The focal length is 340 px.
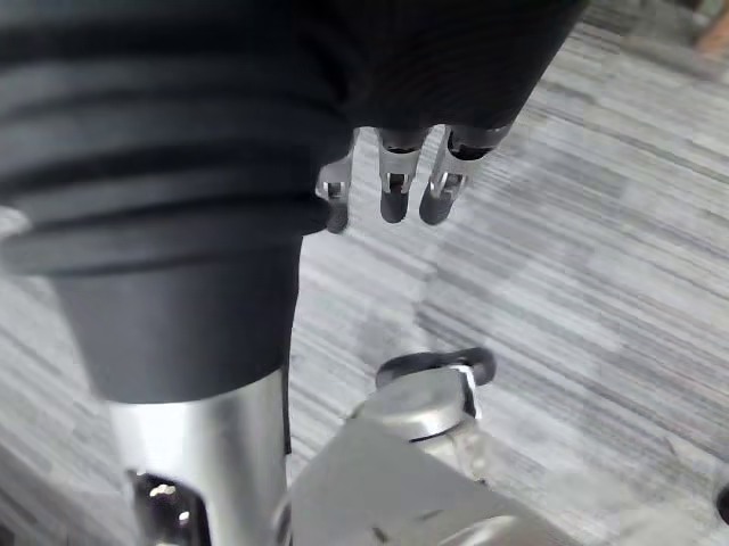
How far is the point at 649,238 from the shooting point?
481 mm

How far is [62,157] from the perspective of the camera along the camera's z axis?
0.043 metres

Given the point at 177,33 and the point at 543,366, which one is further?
the point at 543,366

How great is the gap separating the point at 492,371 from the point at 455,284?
13.9cm

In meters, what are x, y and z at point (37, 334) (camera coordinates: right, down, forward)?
(-0.663, 0.103, 0.713)

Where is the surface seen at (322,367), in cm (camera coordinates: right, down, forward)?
(-5.5, 13.8, 58.1)

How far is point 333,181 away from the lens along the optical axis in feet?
0.519

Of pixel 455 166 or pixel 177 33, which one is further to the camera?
pixel 455 166

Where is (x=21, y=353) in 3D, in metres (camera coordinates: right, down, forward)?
(-0.705, 0.142, 0.720)

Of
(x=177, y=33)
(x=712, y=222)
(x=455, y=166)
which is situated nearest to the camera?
(x=177, y=33)

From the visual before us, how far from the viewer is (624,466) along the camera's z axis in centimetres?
47.8

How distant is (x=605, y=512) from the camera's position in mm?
481

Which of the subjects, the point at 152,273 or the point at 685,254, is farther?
the point at 685,254

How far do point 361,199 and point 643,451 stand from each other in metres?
0.548

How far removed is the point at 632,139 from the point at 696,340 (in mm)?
292

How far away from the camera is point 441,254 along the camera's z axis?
54.3 cm

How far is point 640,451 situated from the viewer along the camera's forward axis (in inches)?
18.71

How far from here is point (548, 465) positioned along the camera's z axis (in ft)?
1.636

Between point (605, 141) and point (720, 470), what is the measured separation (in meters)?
0.478

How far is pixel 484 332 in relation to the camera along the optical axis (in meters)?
0.523

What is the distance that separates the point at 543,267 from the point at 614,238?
0.331 feet

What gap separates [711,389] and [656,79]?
1.431 ft

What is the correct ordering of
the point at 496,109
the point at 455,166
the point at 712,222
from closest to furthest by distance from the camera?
the point at 496,109 < the point at 455,166 < the point at 712,222
